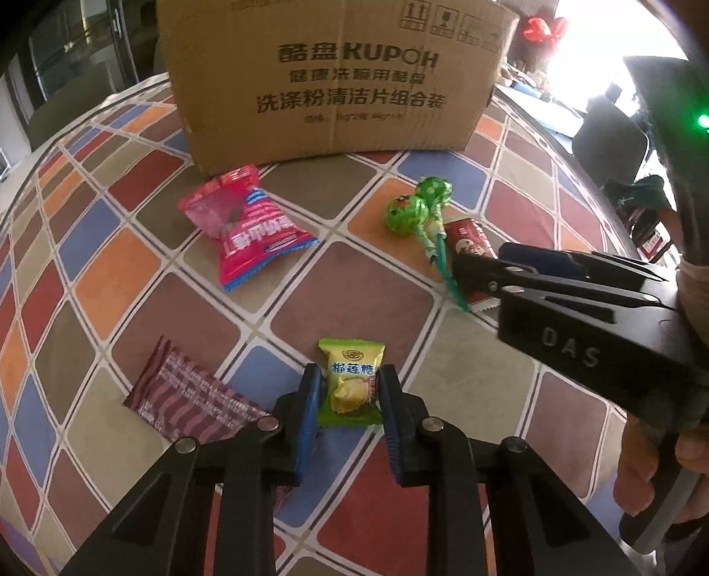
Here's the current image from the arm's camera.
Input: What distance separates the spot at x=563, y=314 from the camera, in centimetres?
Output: Estimated at 5.9 centimetres.
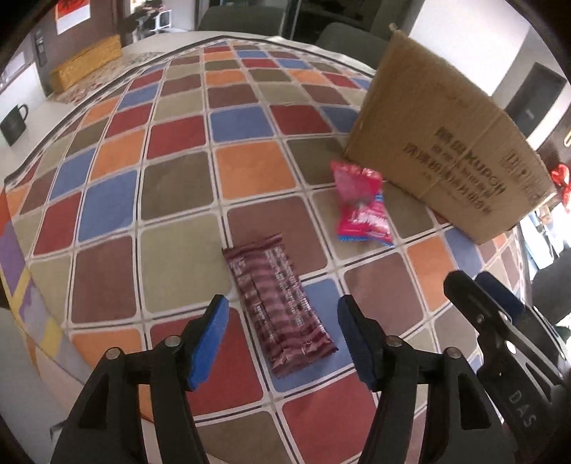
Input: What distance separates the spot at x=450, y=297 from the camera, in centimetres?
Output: Estimated at 9.9 centimetres.
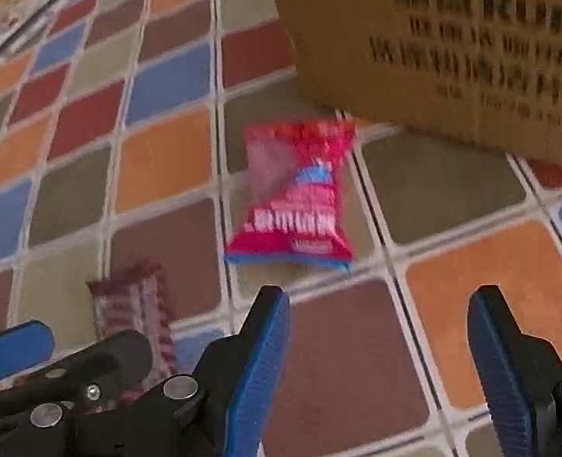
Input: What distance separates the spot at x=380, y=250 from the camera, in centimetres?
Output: Estimated at 20.6 centimetres.
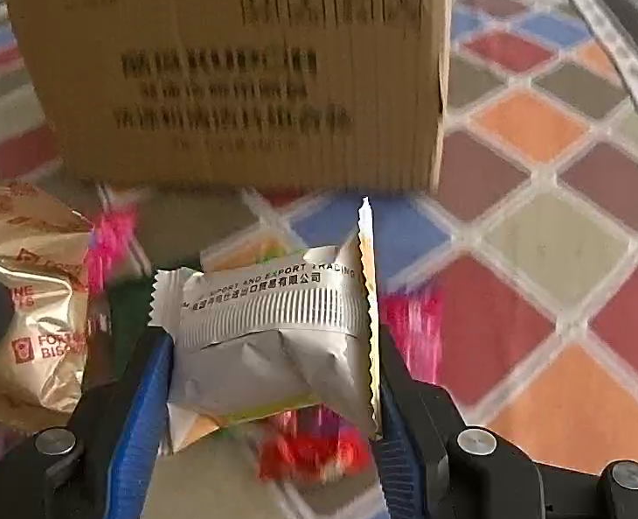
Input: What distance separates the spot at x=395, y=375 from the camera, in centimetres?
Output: Estimated at 9.7 centimetres.
